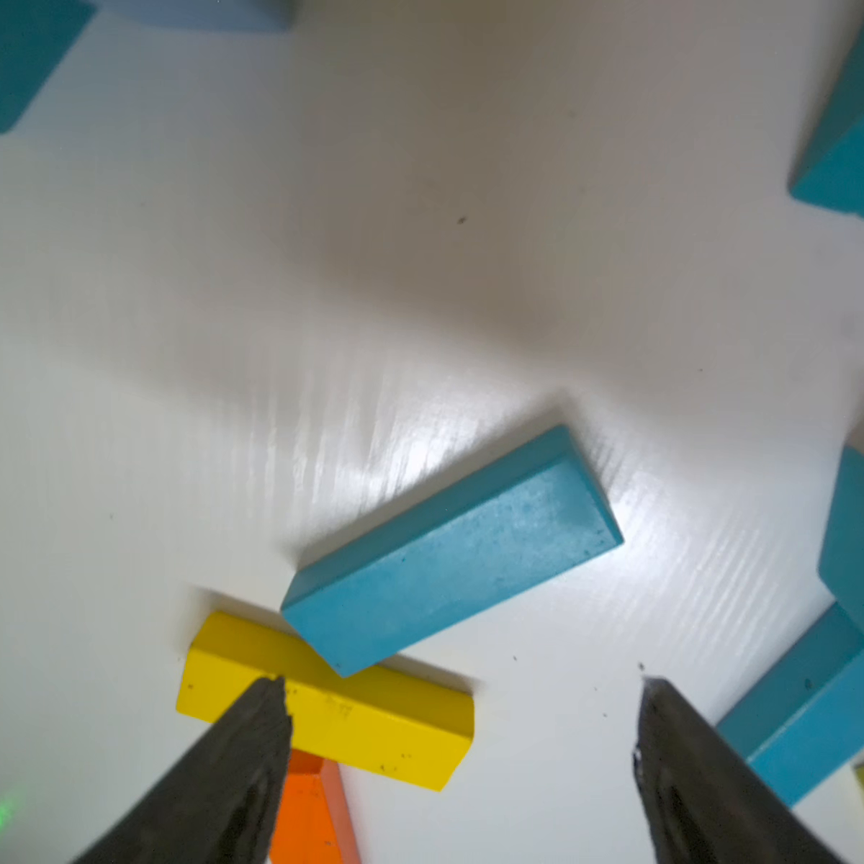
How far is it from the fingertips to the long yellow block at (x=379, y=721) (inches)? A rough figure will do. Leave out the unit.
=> 3
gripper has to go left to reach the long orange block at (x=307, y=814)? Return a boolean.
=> True
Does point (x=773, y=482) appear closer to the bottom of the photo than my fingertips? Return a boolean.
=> False
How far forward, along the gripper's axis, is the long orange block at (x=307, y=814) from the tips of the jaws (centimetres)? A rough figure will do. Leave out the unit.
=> 3
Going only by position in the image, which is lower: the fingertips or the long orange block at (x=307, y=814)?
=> The long orange block at (x=307, y=814)
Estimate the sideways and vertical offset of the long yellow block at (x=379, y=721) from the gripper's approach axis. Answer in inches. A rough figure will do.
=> 1 left, 2 down
